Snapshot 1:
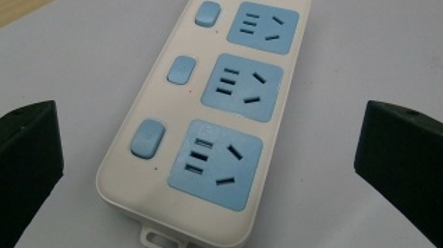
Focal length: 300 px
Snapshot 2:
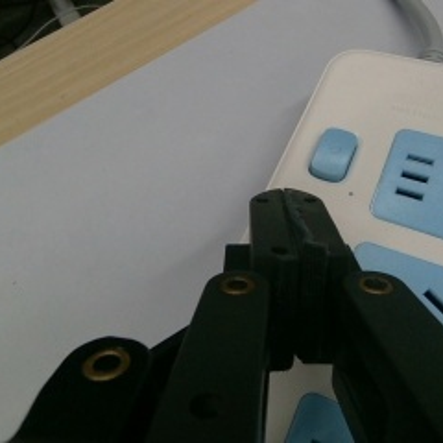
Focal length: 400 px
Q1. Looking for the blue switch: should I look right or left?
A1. right

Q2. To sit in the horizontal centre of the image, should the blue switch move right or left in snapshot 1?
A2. right

